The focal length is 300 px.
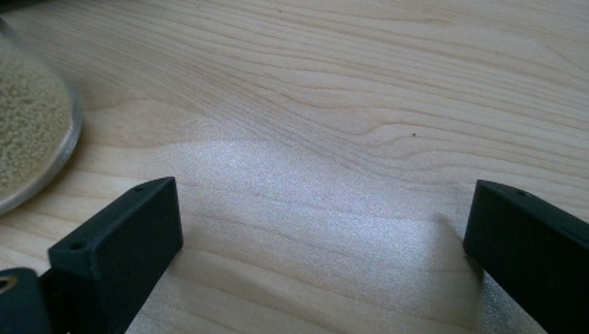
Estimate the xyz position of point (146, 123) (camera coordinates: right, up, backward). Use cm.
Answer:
(-7.4, 2.2, -15.0)

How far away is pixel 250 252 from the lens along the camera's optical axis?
0.121 meters

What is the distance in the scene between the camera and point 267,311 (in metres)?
0.111

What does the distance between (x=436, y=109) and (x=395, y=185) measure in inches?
2.02

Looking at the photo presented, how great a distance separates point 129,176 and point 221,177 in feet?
0.132

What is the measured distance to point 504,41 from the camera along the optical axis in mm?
178

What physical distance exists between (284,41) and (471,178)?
0.411ft

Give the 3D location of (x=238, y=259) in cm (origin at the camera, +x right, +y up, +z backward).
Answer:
(-2.2, -3.7, -12.0)

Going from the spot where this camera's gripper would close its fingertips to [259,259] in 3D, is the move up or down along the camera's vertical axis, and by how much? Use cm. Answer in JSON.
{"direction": "down", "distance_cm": 3.0}

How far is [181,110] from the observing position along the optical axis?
15.3 cm

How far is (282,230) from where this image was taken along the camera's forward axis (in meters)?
0.125

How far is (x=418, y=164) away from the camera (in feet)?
0.458

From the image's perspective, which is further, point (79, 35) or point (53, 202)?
point (79, 35)

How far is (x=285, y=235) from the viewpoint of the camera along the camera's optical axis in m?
0.124

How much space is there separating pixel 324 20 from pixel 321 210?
0.124m

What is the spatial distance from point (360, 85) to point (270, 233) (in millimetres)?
92

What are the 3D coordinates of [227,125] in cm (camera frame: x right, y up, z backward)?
(-3.3, 2.0, -14.9)

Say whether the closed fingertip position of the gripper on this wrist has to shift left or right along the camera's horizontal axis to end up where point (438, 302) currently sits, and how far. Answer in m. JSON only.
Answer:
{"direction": "right", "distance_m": 0.045}

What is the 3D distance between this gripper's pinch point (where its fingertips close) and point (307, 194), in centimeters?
2.1

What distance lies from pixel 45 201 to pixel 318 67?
0.469 feet

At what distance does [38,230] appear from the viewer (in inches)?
4.10

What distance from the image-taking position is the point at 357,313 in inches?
4.37

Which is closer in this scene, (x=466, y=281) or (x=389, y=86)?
(x=466, y=281)

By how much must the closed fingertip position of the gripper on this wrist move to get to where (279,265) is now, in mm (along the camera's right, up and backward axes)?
(-14, -32, -6)
